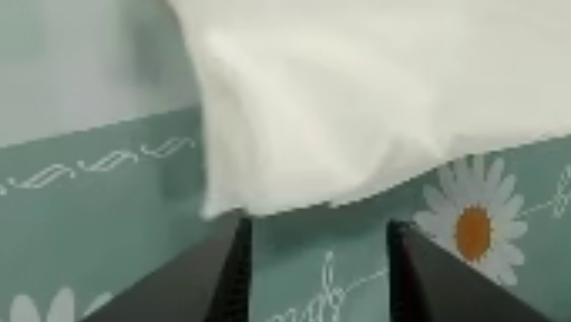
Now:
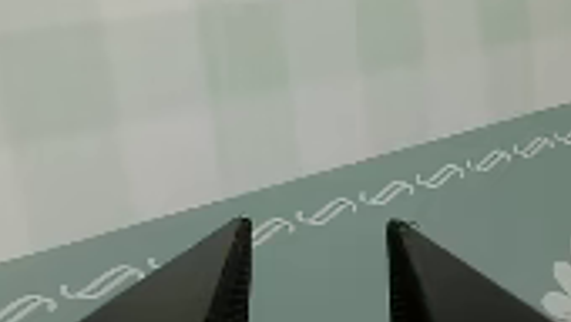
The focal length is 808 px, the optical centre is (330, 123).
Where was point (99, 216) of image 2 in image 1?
[37, 127]
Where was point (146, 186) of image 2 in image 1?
[73, 106]
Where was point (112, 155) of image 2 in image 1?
[46, 81]
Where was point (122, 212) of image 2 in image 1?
[55, 125]
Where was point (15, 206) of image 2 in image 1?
out of view
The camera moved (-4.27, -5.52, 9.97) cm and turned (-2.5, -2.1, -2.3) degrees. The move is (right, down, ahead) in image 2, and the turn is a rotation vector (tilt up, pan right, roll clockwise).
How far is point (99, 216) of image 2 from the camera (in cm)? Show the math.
In image 1: (37, 127)
Lens distortion: small
With the camera's turn undone = (37, 127) rotated by (2.5, 2.1, 2.3) degrees = (71, 81)
Parallax in y = 81 - 216 = -135 px
Pixels from centre = 81 - 123 = -42 px
Depth = (focal length * move down - pixels from centre * move ahead) / parallax = (808 * (-5.52) - (-42) * 9.97) / (-135) = (-4460.16 - (-418.74)) / (-135) = -4041.42 / (-135) = 29.9 cm
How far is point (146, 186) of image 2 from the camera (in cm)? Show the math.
In image 1: (73, 106)
Lens distortion: small
With the camera's turn undone = (73, 106) rotated by (2.5, 2.1, 2.3) degrees = (106, 61)
Parallax in y = 61 - 186 = -125 px
Pixels from centre = 61 - 123 = -62 px
Depth = (focal length * move down - pixels from centre * move ahead) / parallax = (808 * (-5.52) - (-62) * 9.97) / (-125) = (-4460.16 - (-618.14)) / (-125) = -3842.02 / (-125) = 30.7 cm
